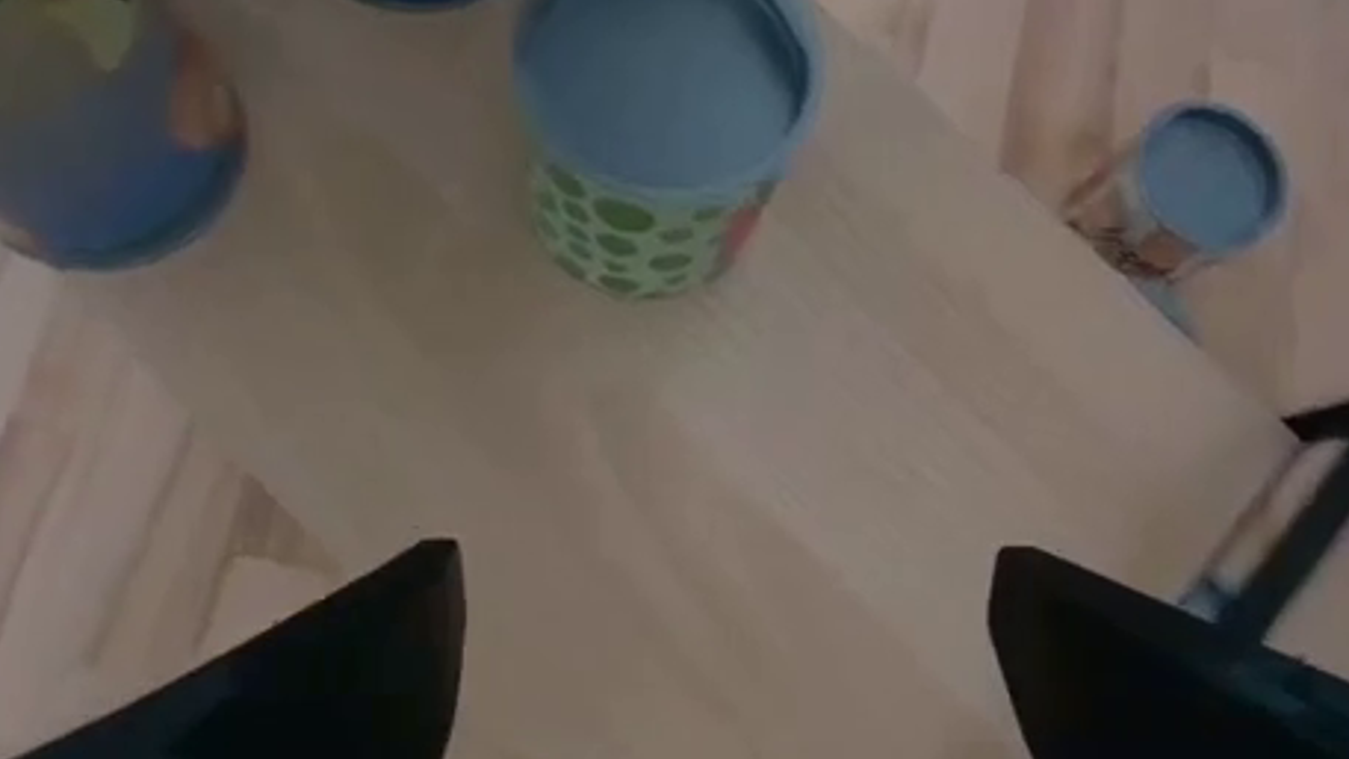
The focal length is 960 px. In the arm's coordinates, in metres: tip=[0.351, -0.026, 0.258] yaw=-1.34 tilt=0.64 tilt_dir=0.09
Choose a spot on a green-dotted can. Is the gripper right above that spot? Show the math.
Green-dotted can: at (665, 28)
Spot straight below the gripper: (656, 656)
Error right in the image ≈ -0.004 m
Error up in the image ≈ 0.124 m
Image right, in the arm's axes = (cos(yaw), sin(yaw)) = (cos(-1.34), sin(-1.34)) = (0.229, -0.973)
Image up, in the arm's axes = (-sin(yaw), cos(yaw)) = (0.973, 0.229)
Move = error right * image right + error up * image up = -0.004 * (0.229, -0.973) + 0.124 * (0.973, 0.229) = (0.120, 0.032) m
Target = tip + move = (0.351, -0.026) + (0.120, 0.032) = (0.471, 0.006) m
Distance to move = sqrt(0.120^2 + 0.032^2) = 0.124 m
Lined up (within 0.02 m)? 0.124 >= 0.02, so no
